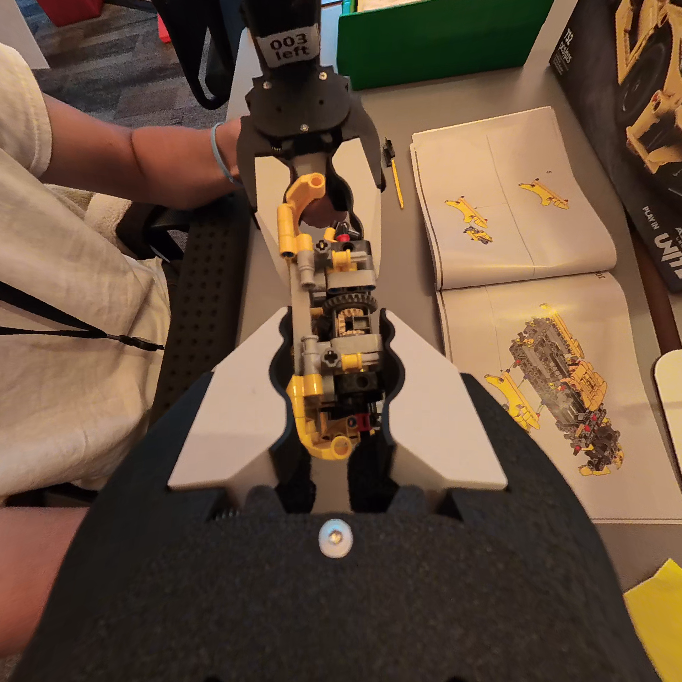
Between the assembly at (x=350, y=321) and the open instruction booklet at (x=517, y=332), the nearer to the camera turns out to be the assembly.
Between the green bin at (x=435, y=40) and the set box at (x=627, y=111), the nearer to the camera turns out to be the set box.
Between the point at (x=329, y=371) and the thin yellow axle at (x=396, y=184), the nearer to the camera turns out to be the point at (x=329, y=371).
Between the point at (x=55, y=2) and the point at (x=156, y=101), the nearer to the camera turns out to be the point at (x=156, y=101).
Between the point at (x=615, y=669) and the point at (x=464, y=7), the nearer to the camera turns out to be the point at (x=615, y=669).
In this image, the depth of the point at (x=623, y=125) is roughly 33.2 cm.
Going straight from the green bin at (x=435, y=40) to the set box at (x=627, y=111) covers 26.6 cm.
